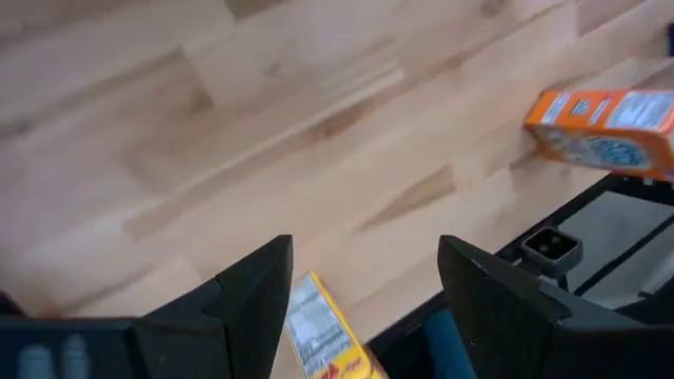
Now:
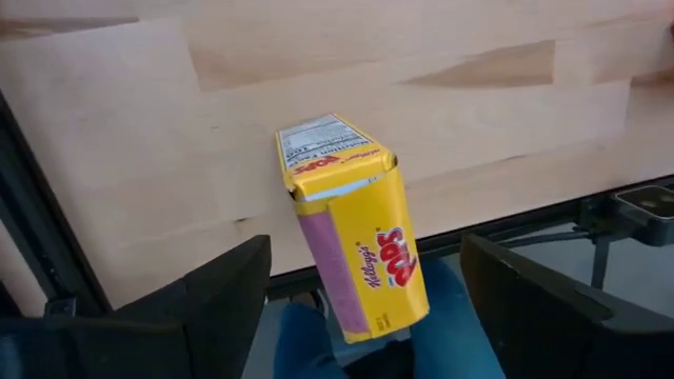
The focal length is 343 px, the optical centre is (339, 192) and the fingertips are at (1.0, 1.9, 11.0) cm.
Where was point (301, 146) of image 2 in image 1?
[306, 342]
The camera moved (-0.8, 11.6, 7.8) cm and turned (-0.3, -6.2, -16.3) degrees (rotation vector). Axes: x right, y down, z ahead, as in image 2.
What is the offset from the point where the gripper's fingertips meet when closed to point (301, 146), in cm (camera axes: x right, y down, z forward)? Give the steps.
In image 1: (306, 342)
Lens distortion: small
Corrected for the turn = (306, 342) rotated by (0.3, 6.2, 16.3) degrees = (303, 328)
Shift in y = 328 − 146 = 182 px
Pixels from centre = 328 − 192 = 136 px
Depth = (focal length × move down − pixels from centre × move ahead) ÷ shift = (343 × 11.6 − 136 × 7.8) ÷ 182 = (3978.8 − 1060.8) ÷ 182 = 2918 ÷ 182 = 16.0 cm
Right of the camera = (x − centre x) × depth ÷ focal length = (301 − 339) × 16.0 ÷ 343 = -1.8 cm
Down from the camera = (y − centre y) × depth ÷ focal length = (146 − 192) × 16.0 ÷ 343 = -2.1 cm
From the fingertips = (right, down, depth) − fingertips = (-1.8, -2.1, 16.0) − (1.0, 1.9, 11.0) = (-2.8, -4.0, 5.0) cm
Between the fingers? no
